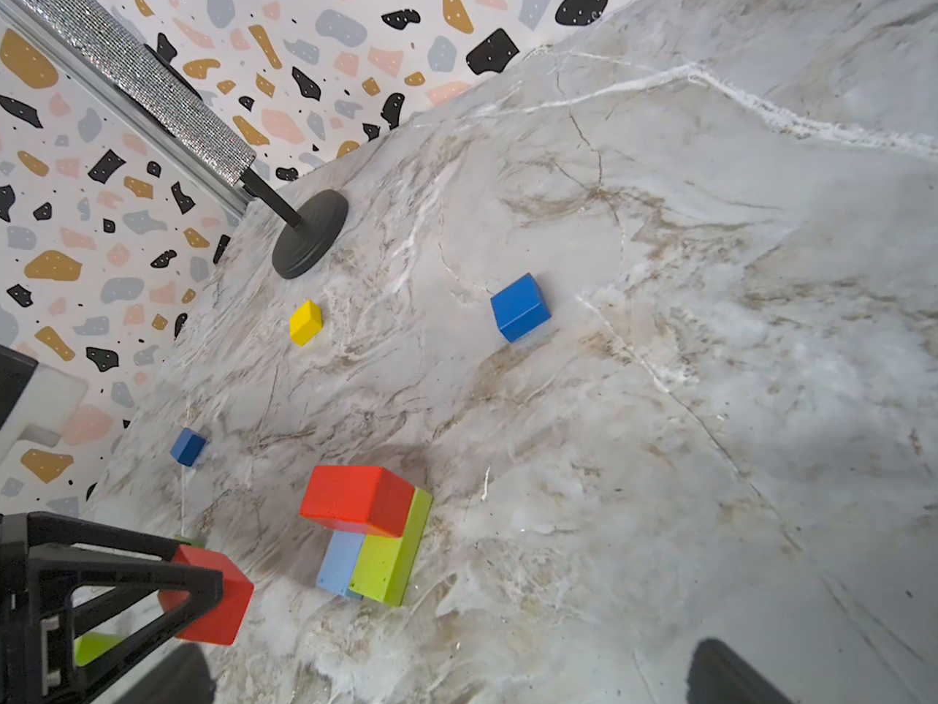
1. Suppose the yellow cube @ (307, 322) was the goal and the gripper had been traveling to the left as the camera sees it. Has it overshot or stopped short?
Stopped short
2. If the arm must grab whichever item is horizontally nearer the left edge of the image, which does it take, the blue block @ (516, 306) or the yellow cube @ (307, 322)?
The yellow cube
